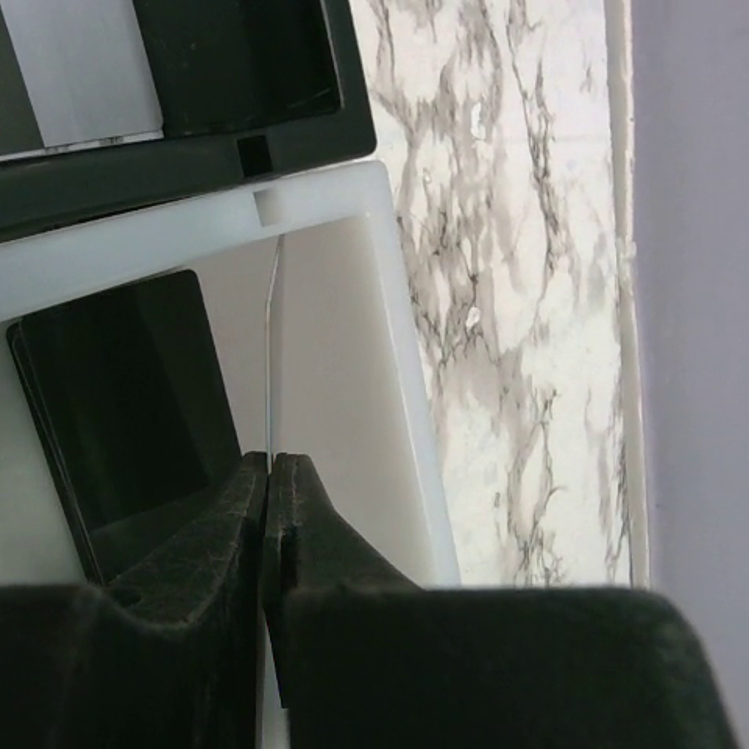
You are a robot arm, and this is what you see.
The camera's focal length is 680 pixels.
**Would pushing the silver card at 38,70 away from the thin card at 269,347 send it rightward in this image?**
no

**In the camera's image, would moving the thin card at 269,347 straight to the left head it toward the black card at 124,398?**
yes

**A scanner reads this picture one horizontal line at a time, beginning with the bottom line. Which of the thin card at 269,347 or the silver card at 38,70 does it reach first?**
the thin card

**If the robot's leftward approach in the camera view was meant to end in line with the silver card at 38,70, which error did it make, overshot or stopped short?**
stopped short

**If you swept your eyes up from the bottom edge of the picture, which of the thin card at 269,347 or the silver card at 38,70 would you come to first?**
the thin card

**If the camera image were accidentally flipped horizontally twice, which side of the gripper would the black card at 124,398 be on, right or left?**
left

